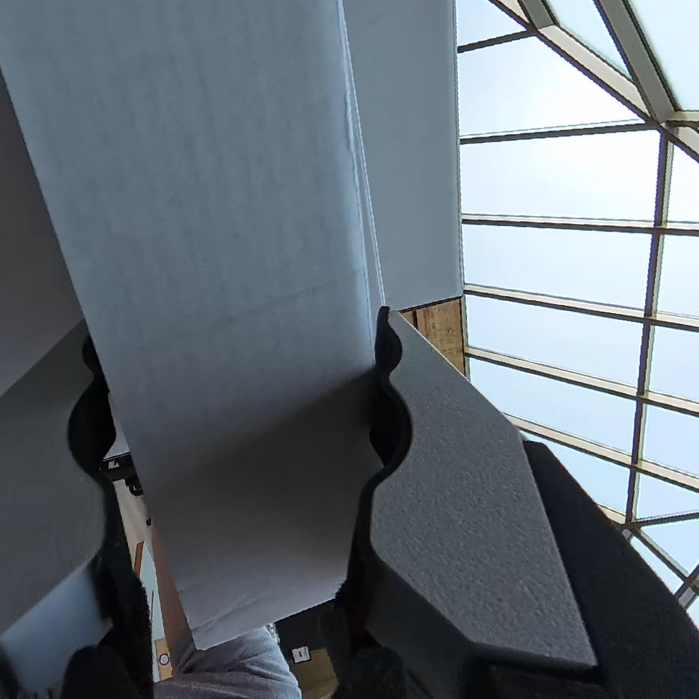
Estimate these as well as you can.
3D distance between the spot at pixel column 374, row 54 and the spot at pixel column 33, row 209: 14.3 cm
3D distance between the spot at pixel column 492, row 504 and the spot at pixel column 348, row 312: 4.1 cm
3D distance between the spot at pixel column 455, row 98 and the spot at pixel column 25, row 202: 17.7 cm
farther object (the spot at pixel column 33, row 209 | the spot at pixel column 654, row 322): the spot at pixel column 654, row 322
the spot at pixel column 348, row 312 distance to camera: 10.5 cm
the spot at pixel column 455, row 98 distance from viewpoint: 24.5 cm
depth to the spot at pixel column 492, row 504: 8.4 cm
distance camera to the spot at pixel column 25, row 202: 16.7 cm
